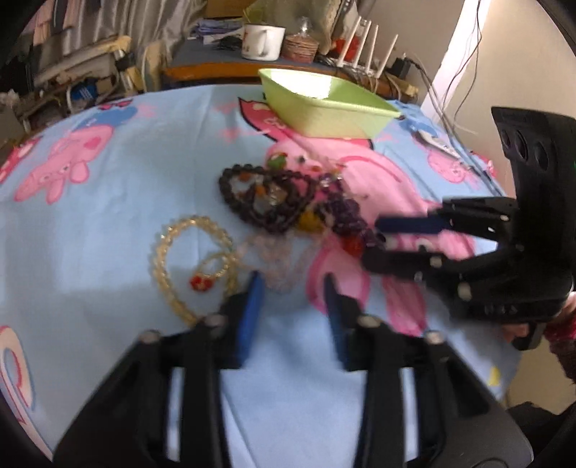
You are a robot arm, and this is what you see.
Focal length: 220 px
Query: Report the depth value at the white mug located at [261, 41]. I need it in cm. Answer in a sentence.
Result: In camera coordinates, the white mug located at [261, 41] has a depth of 33 cm.
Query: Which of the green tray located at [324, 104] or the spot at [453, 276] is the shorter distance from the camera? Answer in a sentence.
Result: Comparing how far the green tray located at [324, 104] and the spot at [453, 276] are from the camera, the nearer is the spot at [453, 276].
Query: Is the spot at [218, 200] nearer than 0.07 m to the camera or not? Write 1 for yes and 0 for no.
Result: 0
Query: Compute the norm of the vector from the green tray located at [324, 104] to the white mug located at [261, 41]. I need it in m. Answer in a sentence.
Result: A string stretched from the green tray located at [324, 104] to the white mug located at [261, 41] would measure 0.30 m.
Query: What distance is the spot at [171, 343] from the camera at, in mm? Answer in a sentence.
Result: The spot at [171, 343] appears at a camera distance of 68 mm.
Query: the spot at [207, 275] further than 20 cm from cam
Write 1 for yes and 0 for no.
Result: 0
